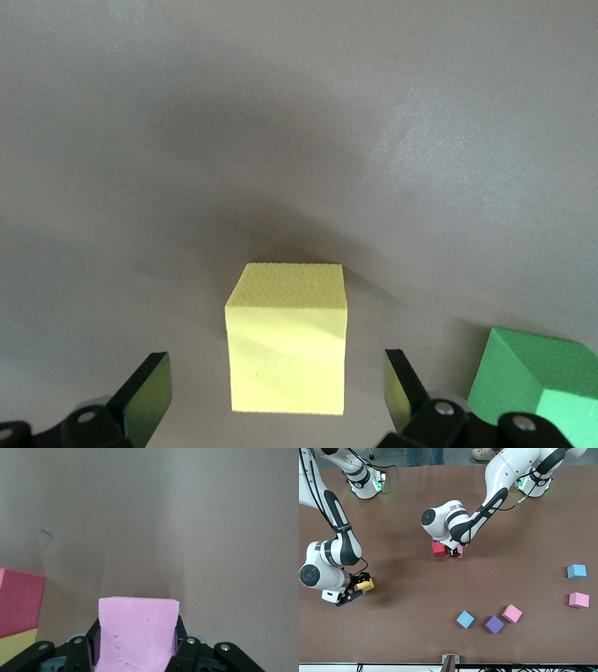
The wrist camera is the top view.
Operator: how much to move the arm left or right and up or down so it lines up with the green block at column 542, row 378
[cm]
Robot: Shift it 13.9 centimetres right and 2.4 centimetres down.
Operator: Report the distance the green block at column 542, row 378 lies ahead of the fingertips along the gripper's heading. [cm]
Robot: Still 2.2 centimetres.
